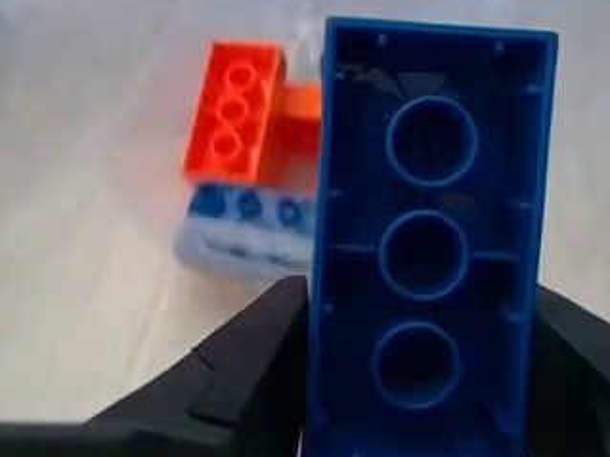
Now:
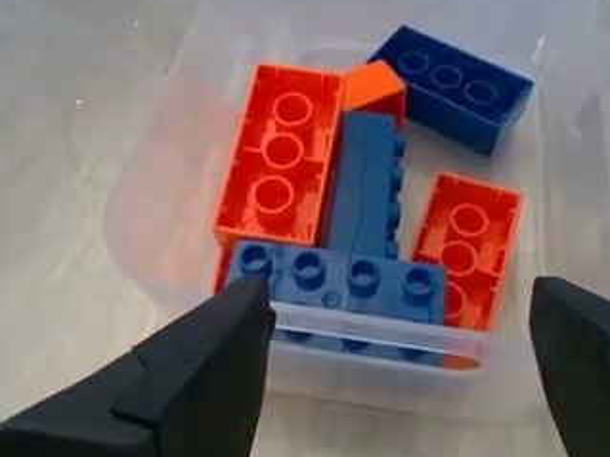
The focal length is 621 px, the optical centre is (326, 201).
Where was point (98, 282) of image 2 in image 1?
[103, 211]
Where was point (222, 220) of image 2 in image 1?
[188, 164]
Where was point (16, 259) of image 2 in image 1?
[41, 189]
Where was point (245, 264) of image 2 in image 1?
[205, 199]
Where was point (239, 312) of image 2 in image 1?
on the gripper
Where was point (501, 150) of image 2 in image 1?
hidden
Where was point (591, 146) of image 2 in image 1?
hidden
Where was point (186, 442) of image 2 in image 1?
on the gripper
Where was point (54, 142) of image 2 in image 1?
[76, 97]
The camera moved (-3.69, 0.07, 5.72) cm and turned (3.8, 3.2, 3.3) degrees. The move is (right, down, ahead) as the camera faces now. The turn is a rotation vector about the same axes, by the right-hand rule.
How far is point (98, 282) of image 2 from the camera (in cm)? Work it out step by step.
Match in image 1: (103, 211)
Lens distortion: small
Corrected for the turn = (103, 211) rotated by (-3.8, -3.2, -3.3) degrees = (64, 267)
Parallax in x = 64 − 98 = -34 px
Pixels from centre = 64 − 326 = -262 px
Depth = (focal length × move right − pixels from centre × move ahead) ÷ parallax = (621 × (-3.69) − (-262) × 5.72) ÷ (-34) = (-2291.49 − (-1498.64)) ÷ (-34) = -792.85 ÷ (-34) = 23.3 cm
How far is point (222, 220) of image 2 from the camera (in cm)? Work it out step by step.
Match in image 1: (188, 164)
Lens distortion: small
Corrected for the turn = (188, 164) rotated by (-3.8, -3.2, -3.3) degrees = (151, 214)
Parallax in x = 151 − 222 = -71 px
Pixels from centre = 151 − 326 = -175 px
Depth = (focal length × move right − pixels from centre × move ahead) ÷ parallax = (621 × (-3.69) − (-175) × 5.72) ÷ (-71) = (-2291.49 − (-1001)) ÷ (-71) = -1290.49 ÷ (-71) = 18.2 cm
